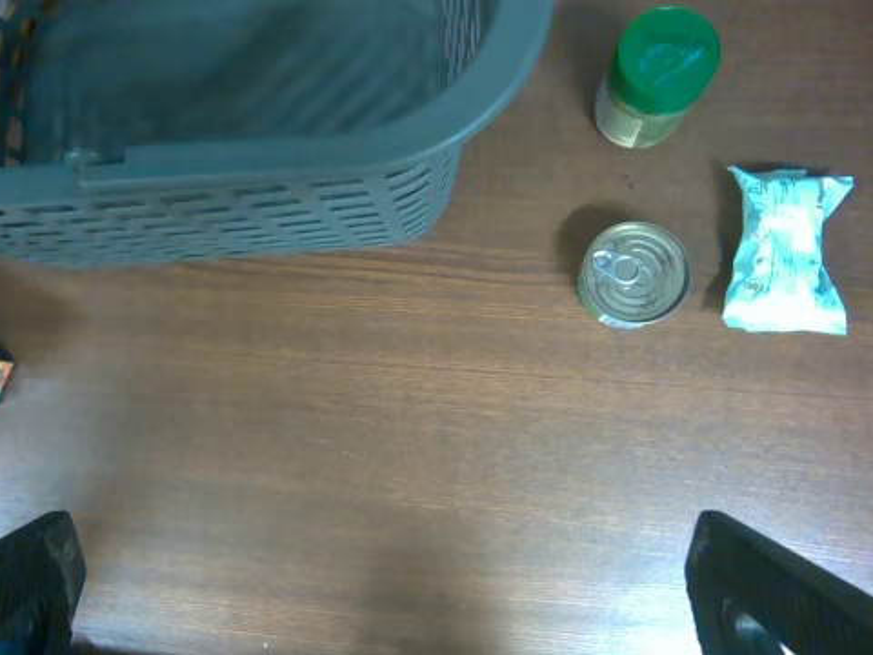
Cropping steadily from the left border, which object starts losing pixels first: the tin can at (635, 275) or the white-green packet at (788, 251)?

the tin can

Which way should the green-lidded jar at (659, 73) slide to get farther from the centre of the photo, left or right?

right

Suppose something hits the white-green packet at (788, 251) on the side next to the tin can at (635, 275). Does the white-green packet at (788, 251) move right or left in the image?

right

